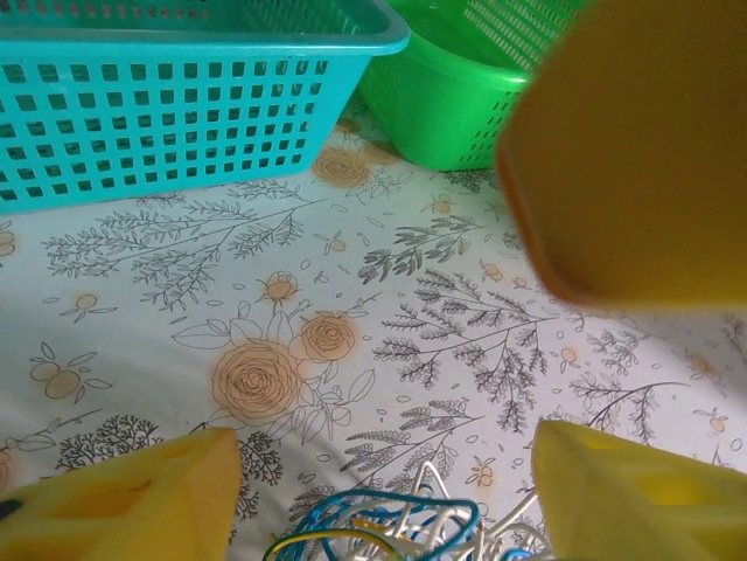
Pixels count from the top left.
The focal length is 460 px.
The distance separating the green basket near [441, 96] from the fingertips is 24 cm.
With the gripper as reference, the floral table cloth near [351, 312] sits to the left.
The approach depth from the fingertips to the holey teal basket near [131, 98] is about 14 cm.
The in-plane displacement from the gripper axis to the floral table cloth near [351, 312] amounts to 2 cm left and 5 cm down.
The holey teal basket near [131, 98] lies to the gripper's left.
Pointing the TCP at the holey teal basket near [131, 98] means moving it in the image up.
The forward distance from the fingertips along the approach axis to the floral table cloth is 14 cm.
